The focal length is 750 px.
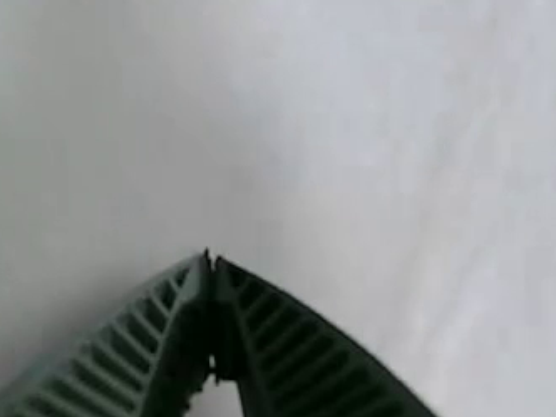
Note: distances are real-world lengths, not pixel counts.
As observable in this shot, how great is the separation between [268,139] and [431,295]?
42 mm

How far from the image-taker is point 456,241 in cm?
13.9

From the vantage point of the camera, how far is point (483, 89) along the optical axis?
0.136 m

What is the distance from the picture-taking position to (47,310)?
6.25 inches

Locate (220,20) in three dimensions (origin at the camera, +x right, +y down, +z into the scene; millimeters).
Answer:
(-11, -37, 147)

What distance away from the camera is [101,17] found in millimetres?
153

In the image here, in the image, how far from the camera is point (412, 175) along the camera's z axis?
0.140m

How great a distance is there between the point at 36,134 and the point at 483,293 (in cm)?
9.5

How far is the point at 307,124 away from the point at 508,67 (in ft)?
0.124

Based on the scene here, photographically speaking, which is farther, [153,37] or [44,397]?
[153,37]

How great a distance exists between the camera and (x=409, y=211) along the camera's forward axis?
0.140 m

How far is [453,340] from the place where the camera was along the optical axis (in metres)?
0.139

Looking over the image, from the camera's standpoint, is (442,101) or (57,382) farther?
(442,101)

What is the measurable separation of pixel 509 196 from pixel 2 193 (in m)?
0.103

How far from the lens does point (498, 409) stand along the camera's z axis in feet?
0.454

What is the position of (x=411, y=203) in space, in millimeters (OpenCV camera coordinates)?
(24, -1, 140)

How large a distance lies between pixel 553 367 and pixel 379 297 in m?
0.032

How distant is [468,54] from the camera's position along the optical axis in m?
0.136

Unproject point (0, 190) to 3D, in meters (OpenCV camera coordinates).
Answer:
(-0.059, -0.004, 0.160)

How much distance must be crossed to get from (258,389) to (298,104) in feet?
0.203

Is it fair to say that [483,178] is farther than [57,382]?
Yes
